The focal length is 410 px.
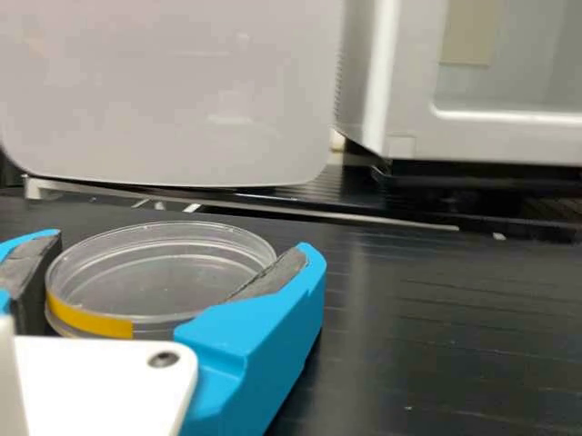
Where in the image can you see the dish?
[137,286]

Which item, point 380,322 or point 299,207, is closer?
point 380,322

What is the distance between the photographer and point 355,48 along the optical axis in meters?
0.36

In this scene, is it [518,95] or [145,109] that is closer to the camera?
[145,109]

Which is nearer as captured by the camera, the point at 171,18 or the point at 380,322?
the point at 380,322

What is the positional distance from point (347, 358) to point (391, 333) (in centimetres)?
2.8

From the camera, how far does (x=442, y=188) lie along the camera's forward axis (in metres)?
0.35

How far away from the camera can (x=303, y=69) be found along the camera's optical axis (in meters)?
0.33

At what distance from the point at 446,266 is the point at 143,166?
0.866ft

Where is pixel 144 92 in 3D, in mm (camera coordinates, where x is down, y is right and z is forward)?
(-104, -121, 340)

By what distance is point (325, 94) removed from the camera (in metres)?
0.34

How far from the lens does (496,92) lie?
0.58 meters

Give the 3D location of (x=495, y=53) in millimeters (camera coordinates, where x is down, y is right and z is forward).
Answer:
(-225, 279, 564)

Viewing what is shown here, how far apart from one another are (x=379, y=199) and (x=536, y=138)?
0.13 meters

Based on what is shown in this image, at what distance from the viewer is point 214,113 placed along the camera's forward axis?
34.5cm

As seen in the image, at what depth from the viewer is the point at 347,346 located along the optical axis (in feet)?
0.56

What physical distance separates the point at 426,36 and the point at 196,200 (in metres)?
0.23

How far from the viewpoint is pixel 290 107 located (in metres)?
0.34
